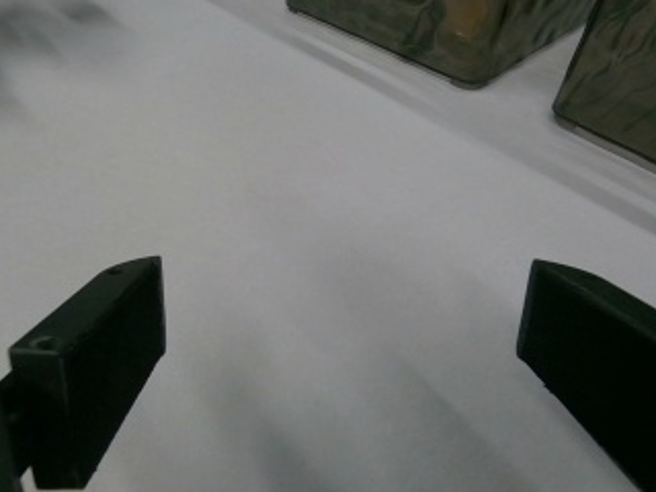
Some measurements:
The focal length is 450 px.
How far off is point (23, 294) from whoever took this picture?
Approximately 14.8 cm.

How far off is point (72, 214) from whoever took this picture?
Approximately 17.3 cm.

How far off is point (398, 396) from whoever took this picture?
Approximately 12.3 cm.

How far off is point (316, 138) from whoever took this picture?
Approximately 19.8 cm.

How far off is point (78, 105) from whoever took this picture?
Approximately 22.5 cm.

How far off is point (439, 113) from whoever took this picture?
Approximately 20.6 cm.

